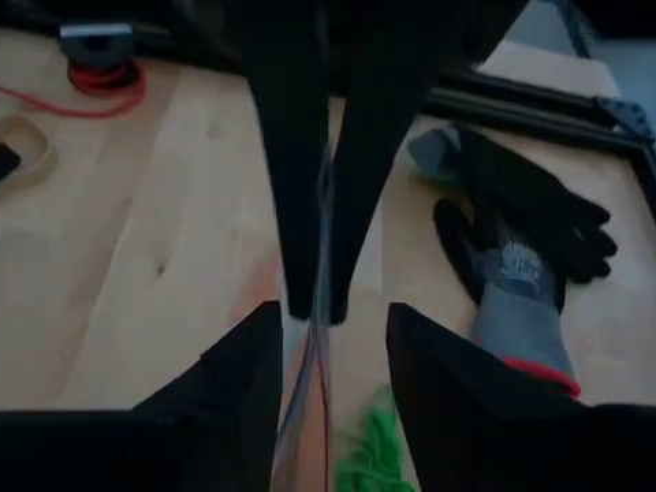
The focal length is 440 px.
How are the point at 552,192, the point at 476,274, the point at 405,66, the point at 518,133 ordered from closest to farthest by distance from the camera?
the point at 405,66 < the point at 476,274 < the point at 552,192 < the point at 518,133

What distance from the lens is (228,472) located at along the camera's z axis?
0.05 meters

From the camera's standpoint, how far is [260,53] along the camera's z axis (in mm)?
83

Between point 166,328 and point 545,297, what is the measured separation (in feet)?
1.02

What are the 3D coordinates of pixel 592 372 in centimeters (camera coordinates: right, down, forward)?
(21.4, 10.3, 37.7)

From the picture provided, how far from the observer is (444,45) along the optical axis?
8.2cm

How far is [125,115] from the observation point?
0.40 m

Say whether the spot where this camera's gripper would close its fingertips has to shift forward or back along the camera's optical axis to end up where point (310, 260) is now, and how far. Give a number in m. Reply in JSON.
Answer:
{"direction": "back", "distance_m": 0.019}

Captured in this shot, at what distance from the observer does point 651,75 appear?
2281 mm

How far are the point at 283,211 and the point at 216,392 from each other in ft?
0.13

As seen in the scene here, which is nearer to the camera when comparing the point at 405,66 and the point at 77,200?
the point at 405,66

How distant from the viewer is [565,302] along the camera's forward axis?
0.41m

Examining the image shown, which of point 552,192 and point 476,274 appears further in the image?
point 552,192

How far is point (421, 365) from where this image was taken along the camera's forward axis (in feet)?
0.26

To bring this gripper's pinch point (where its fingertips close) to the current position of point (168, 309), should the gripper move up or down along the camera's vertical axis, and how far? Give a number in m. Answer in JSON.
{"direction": "down", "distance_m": 0.028}

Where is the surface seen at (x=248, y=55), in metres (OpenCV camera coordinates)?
(-0.015, -0.036, 0.083)

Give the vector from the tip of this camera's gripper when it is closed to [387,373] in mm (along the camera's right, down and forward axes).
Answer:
(42, 76, 224)

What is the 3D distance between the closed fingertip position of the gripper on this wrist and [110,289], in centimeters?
26.1

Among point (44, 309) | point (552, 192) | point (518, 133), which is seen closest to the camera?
point (44, 309)

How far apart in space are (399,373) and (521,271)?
342mm

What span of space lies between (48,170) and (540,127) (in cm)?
50.2

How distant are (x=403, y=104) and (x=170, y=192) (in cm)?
32.4

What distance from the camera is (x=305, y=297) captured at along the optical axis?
0.09 metres

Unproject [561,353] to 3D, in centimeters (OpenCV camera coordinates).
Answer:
(17.8, 8.2, 35.4)

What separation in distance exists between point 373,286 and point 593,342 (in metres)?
0.20

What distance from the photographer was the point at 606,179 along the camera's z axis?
0.52m

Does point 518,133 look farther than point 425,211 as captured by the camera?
Yes
